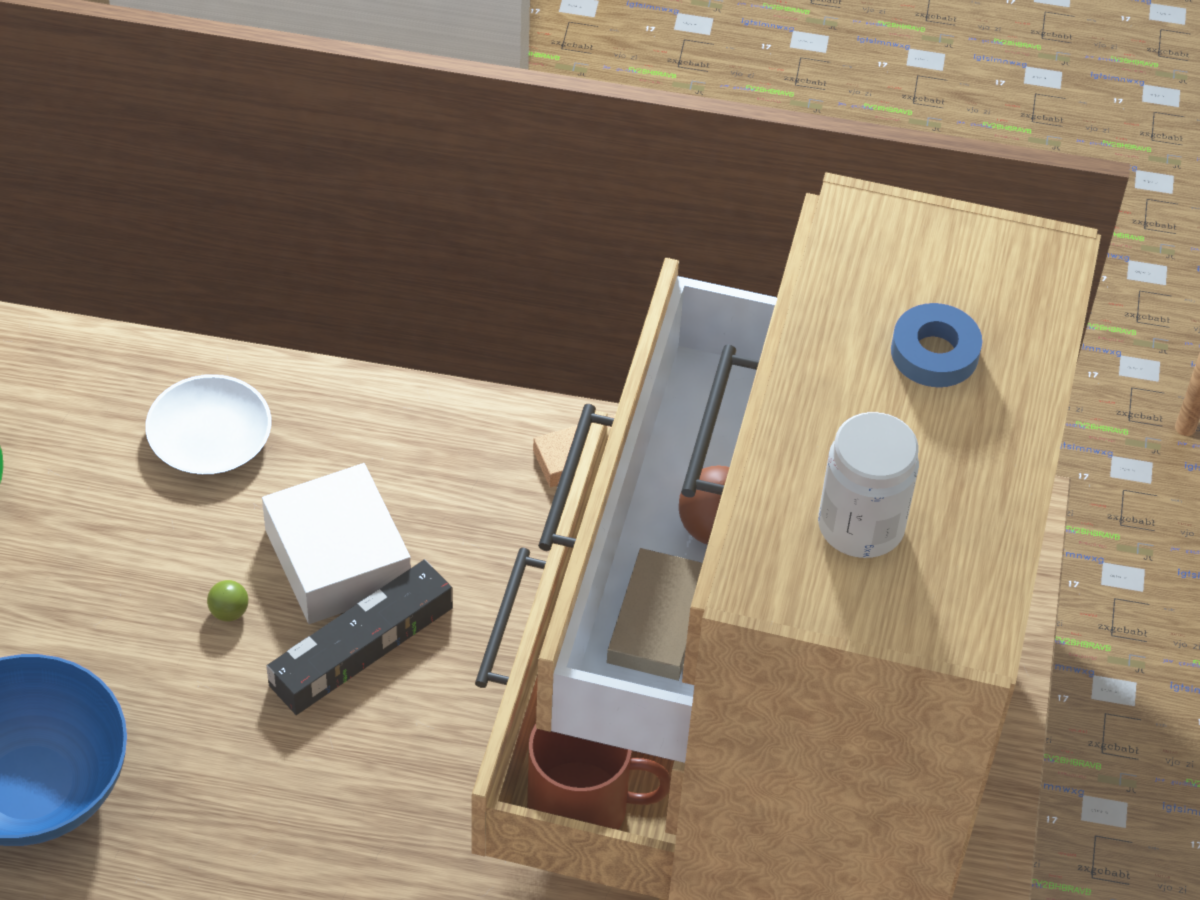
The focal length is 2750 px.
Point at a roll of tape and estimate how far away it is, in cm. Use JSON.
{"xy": [927, 361], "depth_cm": 209.5}
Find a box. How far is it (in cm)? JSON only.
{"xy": [655, 615], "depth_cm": 221.9}
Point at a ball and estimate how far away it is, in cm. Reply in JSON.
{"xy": [227, 600], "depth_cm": 262.6}
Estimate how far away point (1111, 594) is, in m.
3.504
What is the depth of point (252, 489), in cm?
275.0
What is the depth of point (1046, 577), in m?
2.721
